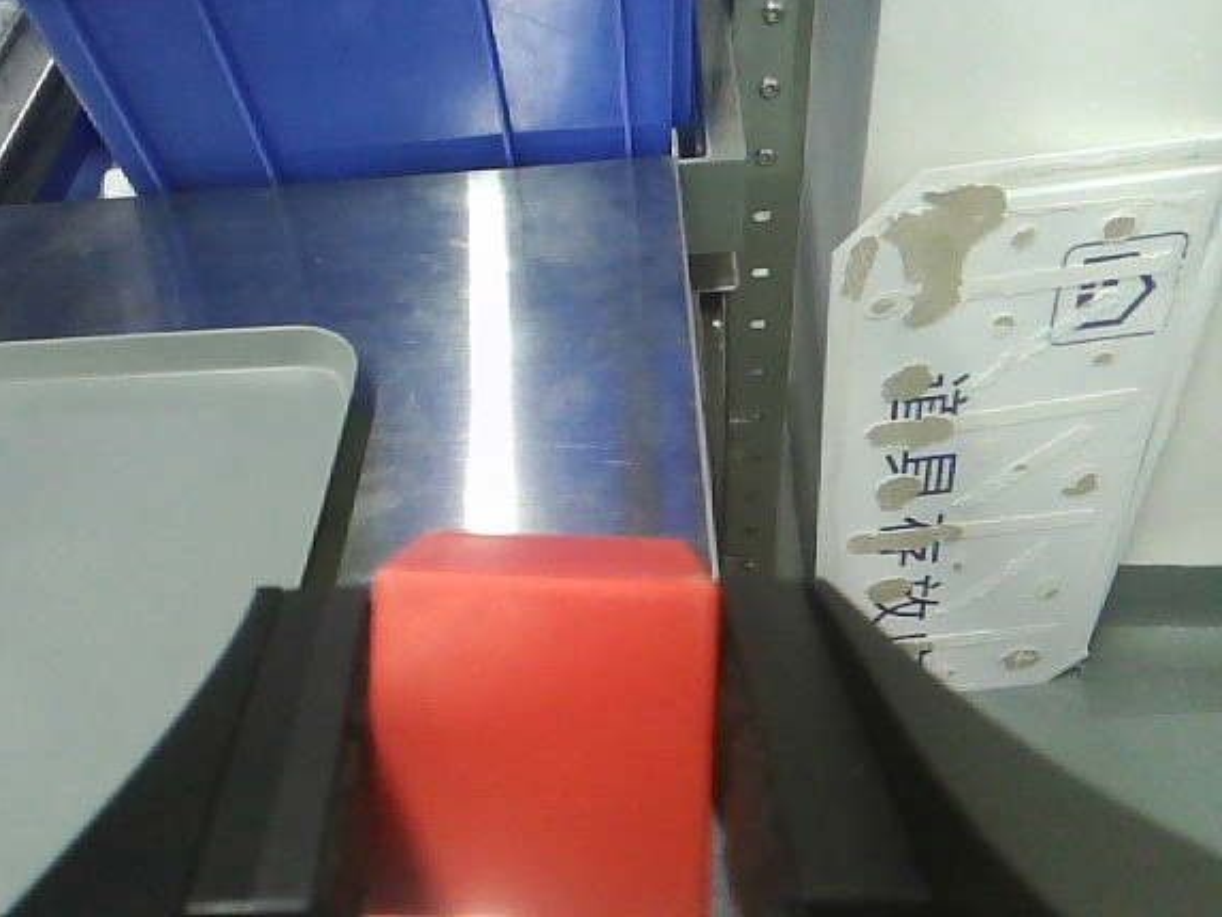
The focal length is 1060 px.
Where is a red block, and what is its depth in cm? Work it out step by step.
Position in the image: (542, 666)
Edges: (373, 723), (712, 731)
Span in the image = √((712 − 373)² + (731 − 723)²) = 339 px
Physical span ≈ 3.1 cm
Depth = focal length × physical span ÷ span in the image = 1060 × 3.1 ÷ 339 = 9.7 cm
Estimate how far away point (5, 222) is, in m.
0.596
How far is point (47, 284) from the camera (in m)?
0.543
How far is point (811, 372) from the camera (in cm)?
95.6
